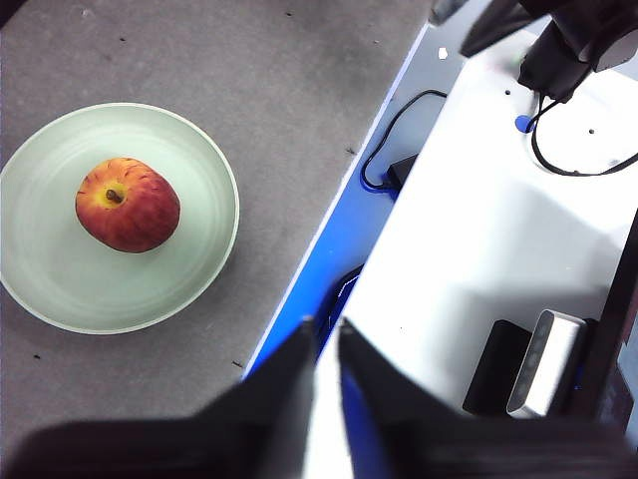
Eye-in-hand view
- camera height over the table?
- about 39.9cm
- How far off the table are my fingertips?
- about 26.4cm
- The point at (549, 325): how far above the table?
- about 7.2cm
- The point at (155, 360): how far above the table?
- about 0.0cm
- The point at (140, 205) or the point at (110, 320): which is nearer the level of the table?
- the point at (110, 320)
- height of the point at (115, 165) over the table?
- about 7.0cm
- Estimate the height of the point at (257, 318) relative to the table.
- about 0.0cm
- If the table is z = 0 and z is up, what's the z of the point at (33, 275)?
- about 2.0cm
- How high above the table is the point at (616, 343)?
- about 11.3cm
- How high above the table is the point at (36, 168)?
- about 1.8cm
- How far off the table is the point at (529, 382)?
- about 7.1cm
